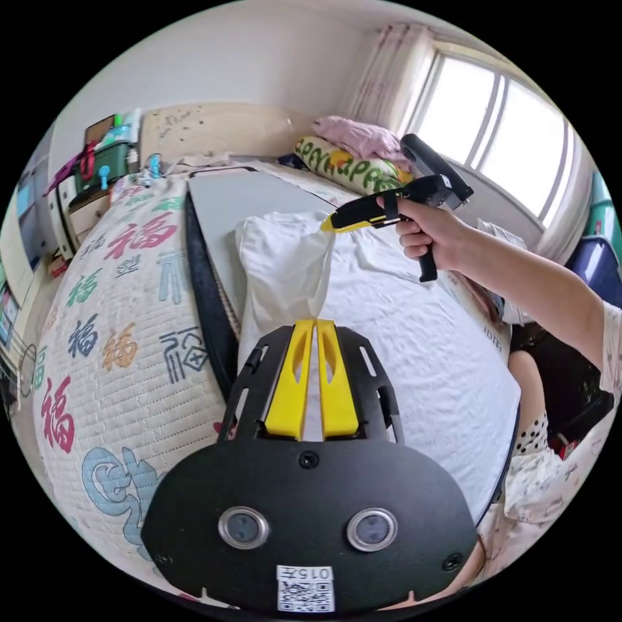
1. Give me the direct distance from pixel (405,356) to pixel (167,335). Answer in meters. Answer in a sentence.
The actual distance between pixel (405,356) and pixel (167,335) is close to 0.316 meters.
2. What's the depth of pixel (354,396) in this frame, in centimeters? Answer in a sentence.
The z-distance from the camera to pixel (354,396) is 7.1 centimeters.
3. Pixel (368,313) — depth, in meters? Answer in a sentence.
Pixel (368,313) has a depth from the camera of 0.266 meters.
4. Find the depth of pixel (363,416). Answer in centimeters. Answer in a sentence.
The distance from the camera to pixel (363,416) is 6.3 centimeters.
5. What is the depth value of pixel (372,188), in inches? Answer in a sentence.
The distance between the lens and pixel (372,188) is 37.8 inches.
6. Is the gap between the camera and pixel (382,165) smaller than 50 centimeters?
no
